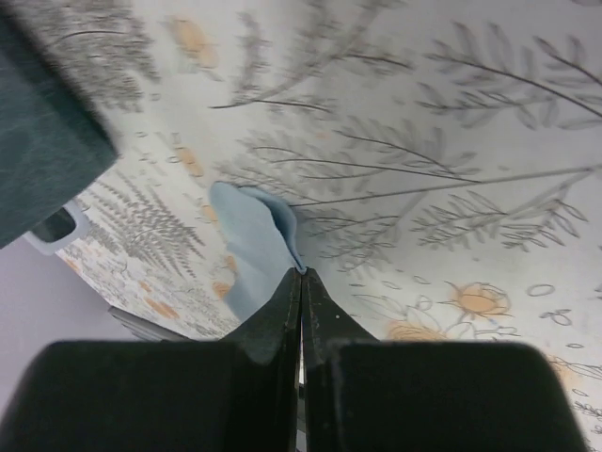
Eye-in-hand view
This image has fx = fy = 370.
Input: is the point at (300, 199) behind the point at (470, 195) depth-wise
True or false?
Output: true
Input: Which is closest to the camera between the point at (350, 75) and the point at (562, 70)?
Output: the point at (562, 70)
Input: What's the depth of the point at (417, 89) in this frame?
Output: 91 millimeters
Input: ok so the point at (115, 174) and the point at (257, 47), which one is further away from the camera in this shot
Output: the point at (115, 174)
Input: What distance separates the point at (470, 195) from the point at (562, 70)?
Output: 38 millimeters
